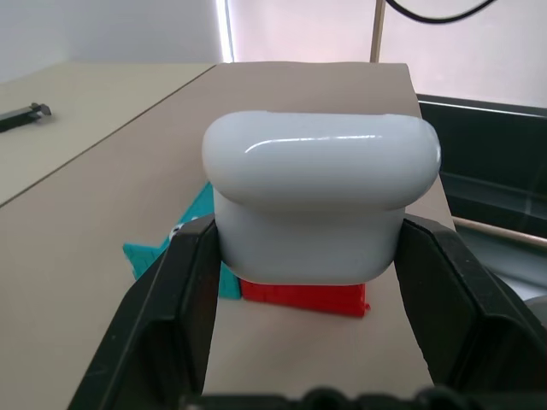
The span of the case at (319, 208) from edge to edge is 0.05 metres.
